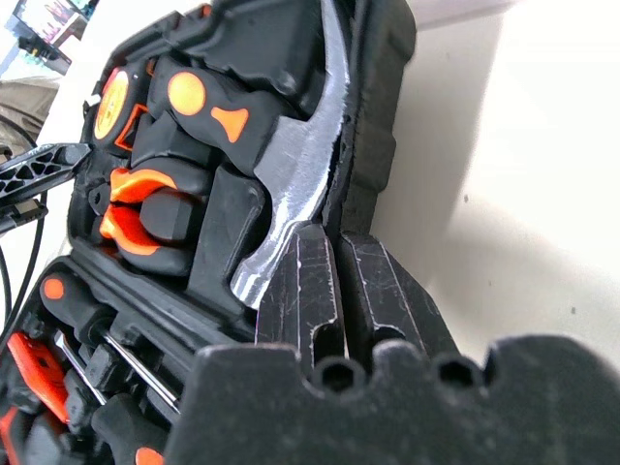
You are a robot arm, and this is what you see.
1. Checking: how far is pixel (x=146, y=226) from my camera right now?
around 18.3 cm
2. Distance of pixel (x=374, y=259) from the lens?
around 8.2 cm
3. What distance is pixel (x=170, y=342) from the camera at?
around 13.5 cm
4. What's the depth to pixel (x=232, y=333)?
around 11.8 cm
